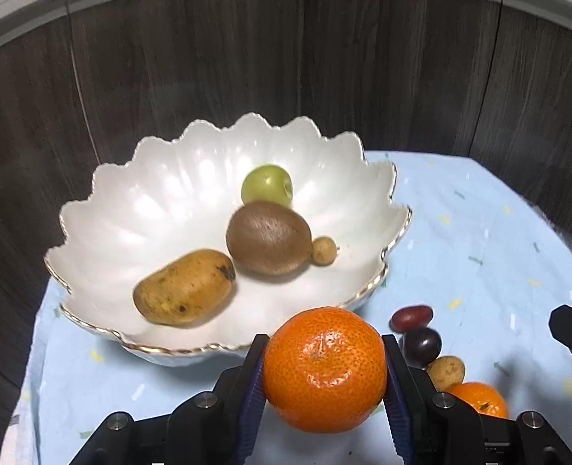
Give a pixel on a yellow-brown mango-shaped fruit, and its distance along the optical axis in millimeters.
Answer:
[185, 294], 187 millimeters

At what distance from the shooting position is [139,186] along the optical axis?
29.2 centimetres

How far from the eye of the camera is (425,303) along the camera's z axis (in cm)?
21.8

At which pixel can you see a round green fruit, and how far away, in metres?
(267, 185), 0.265 metres

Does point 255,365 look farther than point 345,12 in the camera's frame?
No

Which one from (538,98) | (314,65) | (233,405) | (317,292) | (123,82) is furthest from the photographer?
(314,65)

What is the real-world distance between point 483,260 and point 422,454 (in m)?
0.247

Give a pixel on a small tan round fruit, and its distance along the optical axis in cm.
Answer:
[324,251], 23.2 cm

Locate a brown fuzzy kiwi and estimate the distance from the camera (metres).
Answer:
[269, 238], 0.211 metres

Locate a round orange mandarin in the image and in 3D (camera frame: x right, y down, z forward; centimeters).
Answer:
(325, 369), at (1.1, 4.0, 8.4)

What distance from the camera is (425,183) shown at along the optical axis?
13.68 inches

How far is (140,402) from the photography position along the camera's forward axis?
0.165 m

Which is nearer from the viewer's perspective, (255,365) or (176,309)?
(255,365)

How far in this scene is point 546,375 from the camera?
15.1 centimetres

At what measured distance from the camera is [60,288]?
0.233 metres

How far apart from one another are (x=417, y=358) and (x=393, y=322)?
3.4 cm

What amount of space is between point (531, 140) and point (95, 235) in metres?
0.555

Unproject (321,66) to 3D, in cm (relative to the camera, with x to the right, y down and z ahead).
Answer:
(6.2, -34.2, 56.6)

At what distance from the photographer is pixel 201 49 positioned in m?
0.436

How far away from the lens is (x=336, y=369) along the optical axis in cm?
8.4

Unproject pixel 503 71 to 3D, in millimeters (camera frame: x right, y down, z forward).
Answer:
(301, -247, 320)

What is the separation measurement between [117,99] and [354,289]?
0.428m
